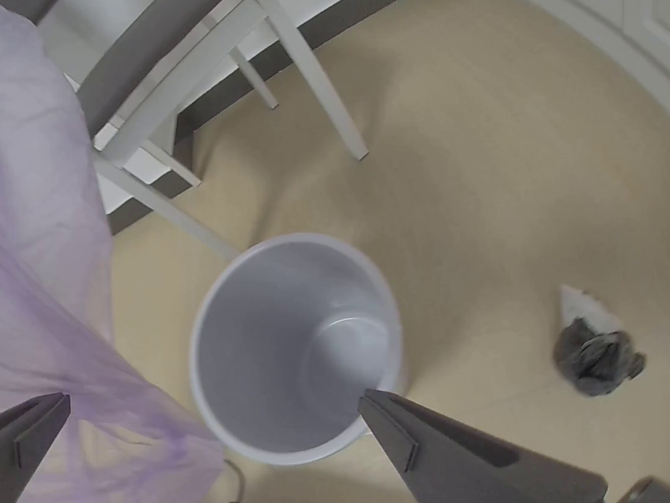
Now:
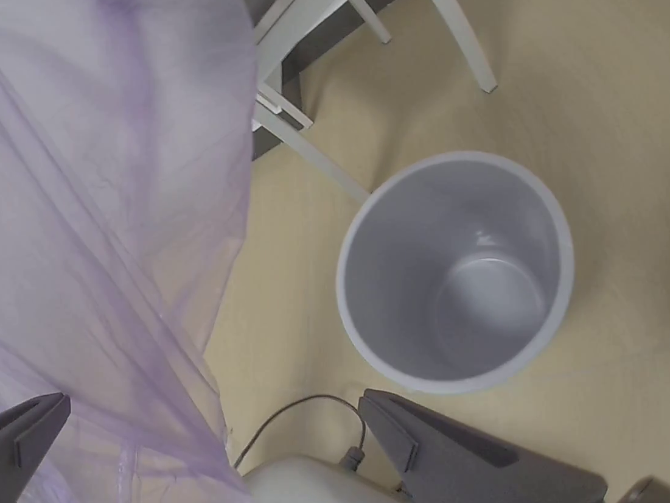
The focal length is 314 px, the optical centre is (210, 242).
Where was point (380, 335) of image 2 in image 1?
[236, 402]
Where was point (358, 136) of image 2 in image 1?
[240, 197]
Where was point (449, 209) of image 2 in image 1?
[303, 279]
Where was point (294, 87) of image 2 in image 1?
[187, 146]
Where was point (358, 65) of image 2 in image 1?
[246, 128]
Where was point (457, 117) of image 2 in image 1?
[329, 183]
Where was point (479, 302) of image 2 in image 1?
[345, 358]
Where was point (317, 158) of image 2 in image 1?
[190, 225]
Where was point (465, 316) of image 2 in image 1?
[333, 372]
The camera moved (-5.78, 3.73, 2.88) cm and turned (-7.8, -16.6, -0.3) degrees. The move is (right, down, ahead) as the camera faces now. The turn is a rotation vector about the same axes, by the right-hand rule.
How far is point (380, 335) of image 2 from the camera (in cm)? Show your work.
Same point in image 1: (236, 402)
Lens distortion: too large to triangulate
Estimated depth ≈ 31.4 cm
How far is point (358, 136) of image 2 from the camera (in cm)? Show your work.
Same point in image 1: (240, 197)
Lens distortion: too large to triangulate
Estimated depth ≈ 69.2 cm
